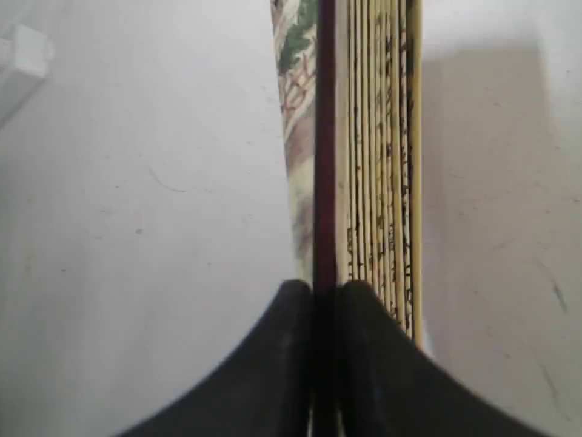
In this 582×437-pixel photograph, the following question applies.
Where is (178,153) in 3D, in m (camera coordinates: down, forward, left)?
(-0.049, 0.413, 0.084)

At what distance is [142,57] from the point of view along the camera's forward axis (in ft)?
1.574

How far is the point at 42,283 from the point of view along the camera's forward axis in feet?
1.723

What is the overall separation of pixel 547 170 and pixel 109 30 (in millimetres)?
454

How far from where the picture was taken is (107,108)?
1.650 feet

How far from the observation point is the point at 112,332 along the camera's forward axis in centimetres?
43.2

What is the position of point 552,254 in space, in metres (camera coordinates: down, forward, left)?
(0.014, 0.207, -0.101)

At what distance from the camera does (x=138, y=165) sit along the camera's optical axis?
44.8 cm

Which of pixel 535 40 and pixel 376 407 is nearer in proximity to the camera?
pixel 376 407

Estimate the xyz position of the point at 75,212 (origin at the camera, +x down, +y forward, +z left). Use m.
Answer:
(-0.006, 0.507, 0.193)

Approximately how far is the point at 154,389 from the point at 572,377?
0.274m

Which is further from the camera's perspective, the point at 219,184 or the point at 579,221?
the point at 219,184

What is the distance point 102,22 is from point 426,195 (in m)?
0.427

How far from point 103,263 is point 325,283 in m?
0.382

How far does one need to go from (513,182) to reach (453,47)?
0.077m

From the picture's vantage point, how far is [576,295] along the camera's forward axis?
19.9cm

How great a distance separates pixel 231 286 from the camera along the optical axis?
0.345 meters

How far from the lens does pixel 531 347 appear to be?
0.208 metres

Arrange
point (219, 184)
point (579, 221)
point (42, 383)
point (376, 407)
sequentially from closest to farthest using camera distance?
1. point (376, 407)
2. point (579, 221)
3. point (219, 184)
4. point (42, 383)

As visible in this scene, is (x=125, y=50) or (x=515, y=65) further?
(x=125, y=50)

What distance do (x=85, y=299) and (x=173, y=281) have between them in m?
0.118

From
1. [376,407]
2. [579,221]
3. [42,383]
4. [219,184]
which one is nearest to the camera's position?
[376,407]

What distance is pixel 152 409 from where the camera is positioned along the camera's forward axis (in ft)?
1.256
